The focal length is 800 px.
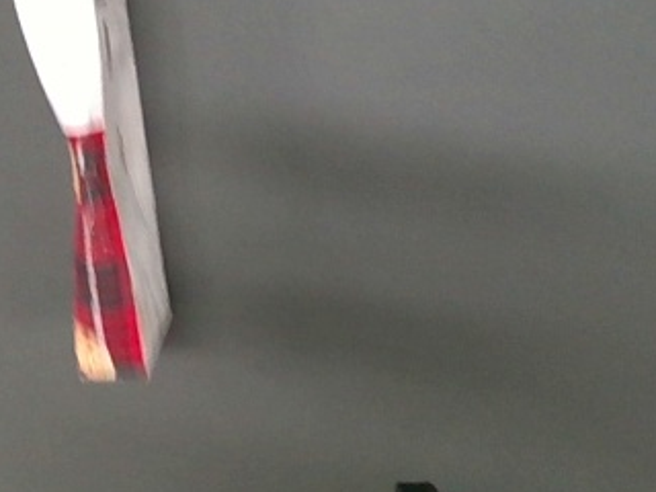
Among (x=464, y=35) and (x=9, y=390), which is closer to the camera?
(x=464, y=35)

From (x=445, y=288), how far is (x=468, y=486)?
146 millimetres

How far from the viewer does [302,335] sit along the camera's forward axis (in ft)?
1.686

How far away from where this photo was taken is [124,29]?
17.13 inches

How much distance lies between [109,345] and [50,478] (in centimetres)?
19.6

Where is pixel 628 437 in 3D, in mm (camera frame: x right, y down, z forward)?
(186, 120, 531)

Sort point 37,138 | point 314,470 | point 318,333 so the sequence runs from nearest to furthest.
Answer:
1. point 37,138
2. point 318,333
3. point 314,470

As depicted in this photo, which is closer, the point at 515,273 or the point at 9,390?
the point at 515,273

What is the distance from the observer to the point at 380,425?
21.07 inches

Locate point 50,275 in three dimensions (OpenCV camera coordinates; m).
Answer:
(-0.183, 0.020, 0.505)

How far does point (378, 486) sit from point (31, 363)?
0.252 meters

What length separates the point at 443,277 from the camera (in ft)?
1.628

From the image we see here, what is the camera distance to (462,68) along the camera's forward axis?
45.1cm

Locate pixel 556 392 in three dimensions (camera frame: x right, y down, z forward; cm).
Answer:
(14.0, 9.1, 52.1)

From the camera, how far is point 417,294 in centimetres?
50.1

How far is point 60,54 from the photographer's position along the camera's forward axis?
37.7cm

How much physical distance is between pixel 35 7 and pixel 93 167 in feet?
0.272

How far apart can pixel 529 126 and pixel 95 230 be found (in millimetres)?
246

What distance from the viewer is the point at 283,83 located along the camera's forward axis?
1.497 ft

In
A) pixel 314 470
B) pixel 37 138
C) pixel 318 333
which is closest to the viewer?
pixel 37 138

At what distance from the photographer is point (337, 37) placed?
0.447 meters

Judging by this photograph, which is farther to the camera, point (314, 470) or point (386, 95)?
point (314, 470)

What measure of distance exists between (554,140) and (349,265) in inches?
5.38
